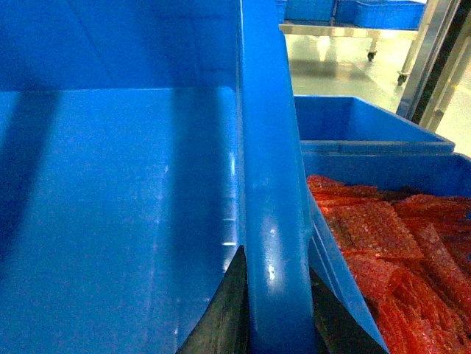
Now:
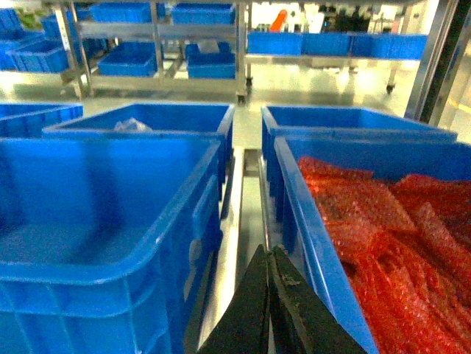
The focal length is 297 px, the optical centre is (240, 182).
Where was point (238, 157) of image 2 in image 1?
hidden
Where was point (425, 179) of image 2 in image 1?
[427, 198]
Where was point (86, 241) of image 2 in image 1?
hidden
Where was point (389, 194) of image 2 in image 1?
[396, 215]
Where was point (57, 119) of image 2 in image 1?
hidden
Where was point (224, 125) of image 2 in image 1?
hidden
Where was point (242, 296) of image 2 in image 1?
on the gripper
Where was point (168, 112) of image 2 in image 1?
hidden
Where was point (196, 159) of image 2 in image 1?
hidden
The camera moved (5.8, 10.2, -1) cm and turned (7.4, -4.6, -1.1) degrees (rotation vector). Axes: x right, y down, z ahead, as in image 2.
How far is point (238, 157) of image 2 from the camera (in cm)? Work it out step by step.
Match in image 1: hidden, so can't triangulate
Depth by eye ~ 97.0 cm
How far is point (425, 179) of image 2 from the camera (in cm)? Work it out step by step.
Match in image 1: (427, 198)
Lens distortion: small
With the camera's turn undone = (427, 198) rotated by (-7.4, 4.6, 1.1) degrees = (465, 243)
Disparity in y = 243 - 179 = 64 px
Pixels from centre = 243 - 182 = 61 px
Depth = (focal length * move down - pixels from centre * move ahead) / disparity = (297 * 10.2 - 61 * (-1)) / 64 = (3029.4 - (-61)) / 64 = 3090.4 / 64 = 48.3 cm
